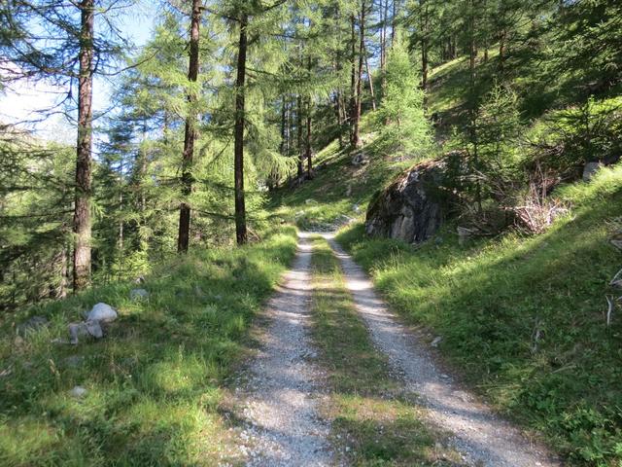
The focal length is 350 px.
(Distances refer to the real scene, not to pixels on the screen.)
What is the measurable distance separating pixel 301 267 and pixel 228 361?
8.04 meters

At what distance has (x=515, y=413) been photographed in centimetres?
415

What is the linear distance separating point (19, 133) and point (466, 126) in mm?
11268

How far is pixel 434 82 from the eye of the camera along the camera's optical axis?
134ft

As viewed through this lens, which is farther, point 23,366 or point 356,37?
point 356,37

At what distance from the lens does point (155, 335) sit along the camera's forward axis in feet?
18.0

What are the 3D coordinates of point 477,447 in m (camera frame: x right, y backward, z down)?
(1.70, -3.61, 2.17)

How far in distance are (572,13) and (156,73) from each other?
10.4 m

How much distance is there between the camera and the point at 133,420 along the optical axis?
3504 millimetres

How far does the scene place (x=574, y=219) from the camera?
7938mm

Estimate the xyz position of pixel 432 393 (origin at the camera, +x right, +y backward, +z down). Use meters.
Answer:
(1.60, -4.66, 2.10)

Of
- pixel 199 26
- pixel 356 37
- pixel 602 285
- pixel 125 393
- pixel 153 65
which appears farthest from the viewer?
pixel 356 37

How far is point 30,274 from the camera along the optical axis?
544 inches

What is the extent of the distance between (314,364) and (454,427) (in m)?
2.14

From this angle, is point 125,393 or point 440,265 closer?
point 125,393

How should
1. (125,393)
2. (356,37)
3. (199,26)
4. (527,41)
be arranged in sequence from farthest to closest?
(356,37) > (199,26) > (527,41) > (125,393)

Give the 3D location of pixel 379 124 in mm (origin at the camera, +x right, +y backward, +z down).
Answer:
(5678, -29375, -9061)

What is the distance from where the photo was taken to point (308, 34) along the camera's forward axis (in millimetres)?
11844

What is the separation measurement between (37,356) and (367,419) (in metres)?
4.09

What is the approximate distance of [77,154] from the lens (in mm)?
9125

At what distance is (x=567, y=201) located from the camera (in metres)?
8.91

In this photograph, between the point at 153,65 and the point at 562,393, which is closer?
the point at 562,393

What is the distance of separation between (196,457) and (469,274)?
274 inches
